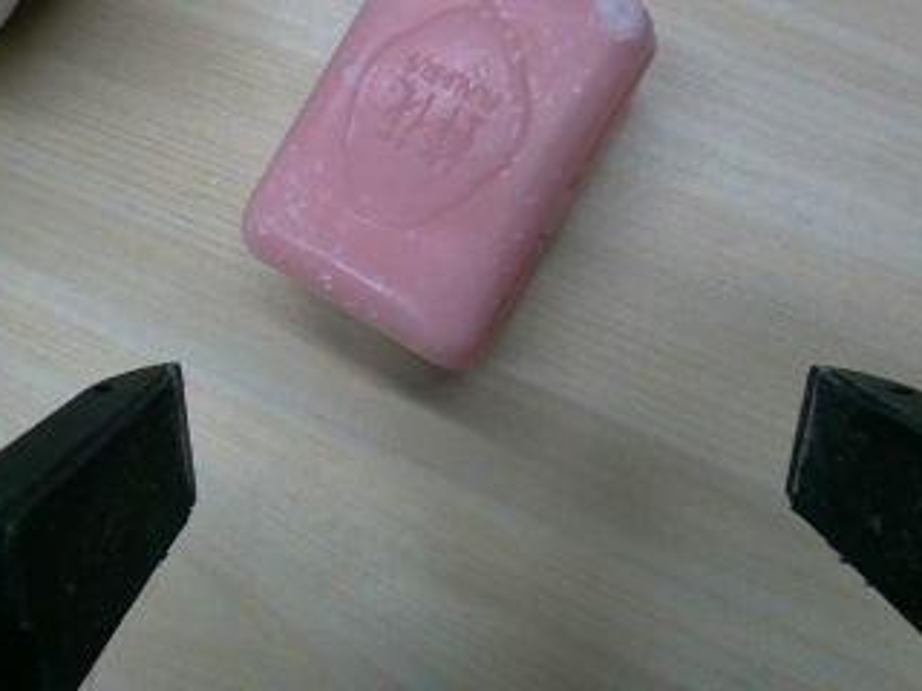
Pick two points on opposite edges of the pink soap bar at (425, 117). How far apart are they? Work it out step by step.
Physical size: about 5.1 cm
Edge pixels: (331, 63), (563, 197)
Apparent size = sqrt((563 - 331)^2 + (197 - 63)^2) = 268 px
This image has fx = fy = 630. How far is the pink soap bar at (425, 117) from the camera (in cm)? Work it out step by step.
Depth = focal length * physical size / apparent size = 630 * 5.1 / 268 = 12.0 cm
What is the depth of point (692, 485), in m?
0.134
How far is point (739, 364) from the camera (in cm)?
13.4
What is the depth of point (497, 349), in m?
0.141
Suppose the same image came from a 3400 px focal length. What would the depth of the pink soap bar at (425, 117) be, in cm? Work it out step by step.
Depth = focal length * physical size / apparent size = 3400 * 5.1 / 268 = 64.7 cm
